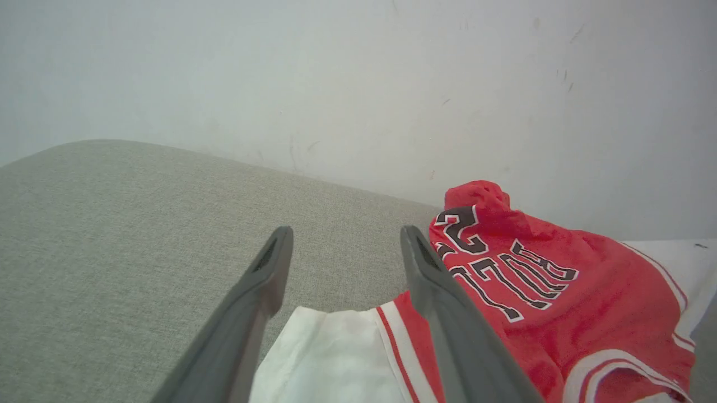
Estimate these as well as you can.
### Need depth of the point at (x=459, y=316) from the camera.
~2.7 inches

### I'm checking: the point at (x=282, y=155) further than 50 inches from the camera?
No

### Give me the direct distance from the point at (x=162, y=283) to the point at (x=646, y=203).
~31.1 inches

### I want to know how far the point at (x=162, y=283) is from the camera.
~7.4 inches

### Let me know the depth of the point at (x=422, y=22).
~15.5 inches

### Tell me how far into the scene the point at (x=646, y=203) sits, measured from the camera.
~20.7 inches

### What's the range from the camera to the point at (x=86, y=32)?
~16.8 inches

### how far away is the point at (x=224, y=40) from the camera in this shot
~16.7 inches

